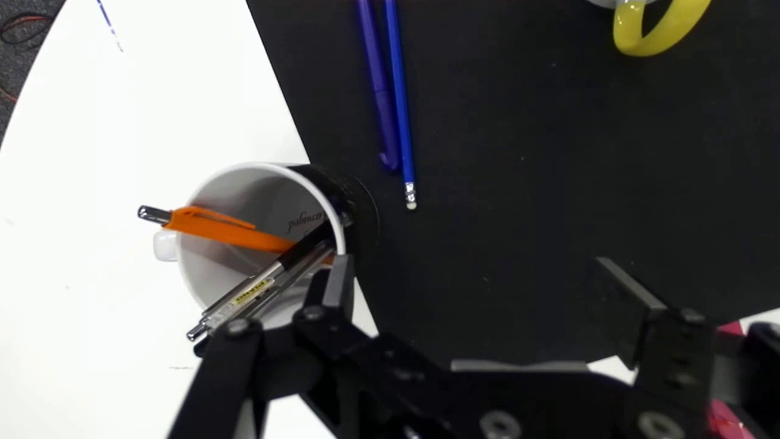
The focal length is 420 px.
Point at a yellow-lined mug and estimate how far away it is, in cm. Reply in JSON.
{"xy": [632, 43], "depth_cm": 23.6}
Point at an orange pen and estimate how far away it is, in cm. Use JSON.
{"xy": [191, 220], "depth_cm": 20.2}
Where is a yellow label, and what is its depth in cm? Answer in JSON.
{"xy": [250, 293], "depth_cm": 21.2}
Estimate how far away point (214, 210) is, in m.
0.221
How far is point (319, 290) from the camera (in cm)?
13.1
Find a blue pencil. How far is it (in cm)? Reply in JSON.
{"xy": [397, 60], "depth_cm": 27.7}
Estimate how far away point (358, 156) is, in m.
0.292
